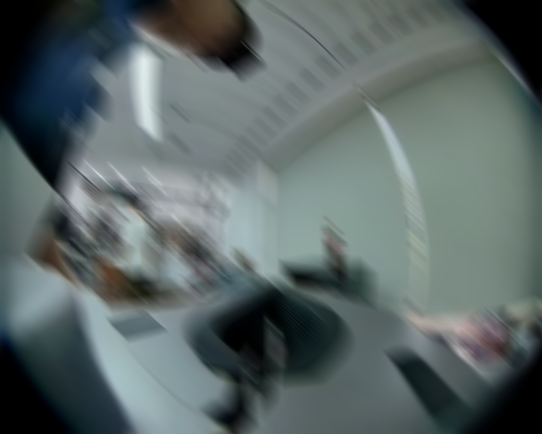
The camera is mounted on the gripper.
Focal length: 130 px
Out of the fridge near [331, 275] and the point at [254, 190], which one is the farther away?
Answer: It's the point at [254, 190].
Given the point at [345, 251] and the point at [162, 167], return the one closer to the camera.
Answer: The closer one is the point at [345, 251].
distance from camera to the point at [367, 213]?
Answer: Somewhere near 0.87 metres.
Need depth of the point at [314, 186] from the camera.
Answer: Close to 1.32 metres.
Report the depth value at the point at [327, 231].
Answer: That's 1.15 metres.
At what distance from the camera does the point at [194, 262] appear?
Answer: The point at [194, 262] sits about 2.55 metres away.
